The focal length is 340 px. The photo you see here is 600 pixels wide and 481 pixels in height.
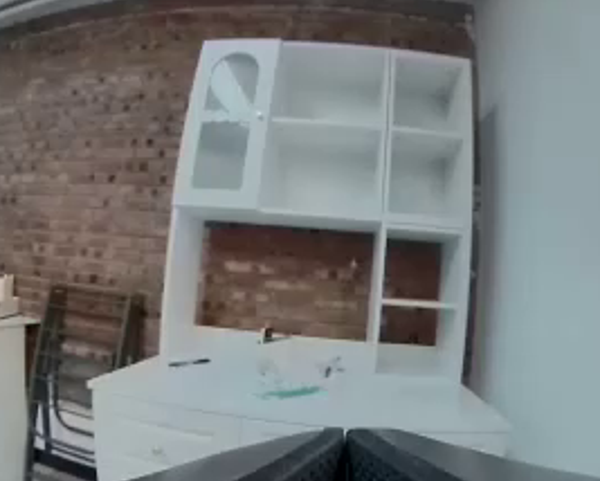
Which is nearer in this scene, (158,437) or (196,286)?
(158,437)

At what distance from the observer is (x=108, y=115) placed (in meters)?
1.588

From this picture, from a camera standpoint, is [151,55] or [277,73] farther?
[151,55]

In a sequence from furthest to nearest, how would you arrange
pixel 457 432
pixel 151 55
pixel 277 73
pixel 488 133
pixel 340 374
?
pixel 151 55
pixel 488 133
pixel 277 73
pixel 340 374
pixel 457 432

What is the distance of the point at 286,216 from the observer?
115.7 cm

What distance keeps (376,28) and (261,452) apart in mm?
1852

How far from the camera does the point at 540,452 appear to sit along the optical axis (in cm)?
73.1

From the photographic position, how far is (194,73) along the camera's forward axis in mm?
1567

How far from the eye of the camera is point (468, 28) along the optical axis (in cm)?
148.2

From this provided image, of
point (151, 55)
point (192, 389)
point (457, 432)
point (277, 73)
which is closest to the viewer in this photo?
point (457, 432)

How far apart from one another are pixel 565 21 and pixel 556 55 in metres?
0.113

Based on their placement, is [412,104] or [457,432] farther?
[412,104]

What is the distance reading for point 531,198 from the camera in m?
0.980

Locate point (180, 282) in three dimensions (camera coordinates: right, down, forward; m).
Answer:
(-0.436, 0.148, 1.215)

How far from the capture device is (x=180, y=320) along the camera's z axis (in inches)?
47.97

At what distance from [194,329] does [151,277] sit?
331 millimetres

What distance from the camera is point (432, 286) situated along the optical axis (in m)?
1.314

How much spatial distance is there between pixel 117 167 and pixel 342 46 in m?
1.145

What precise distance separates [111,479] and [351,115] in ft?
4.842

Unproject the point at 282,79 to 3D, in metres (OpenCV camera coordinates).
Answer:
(-0.076, -0.621, 1.261)

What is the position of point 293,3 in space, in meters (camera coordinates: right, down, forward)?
(-0.056, -1.224, 1.581)

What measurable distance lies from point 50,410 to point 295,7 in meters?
2.316

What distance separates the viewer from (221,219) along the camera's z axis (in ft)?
4.368
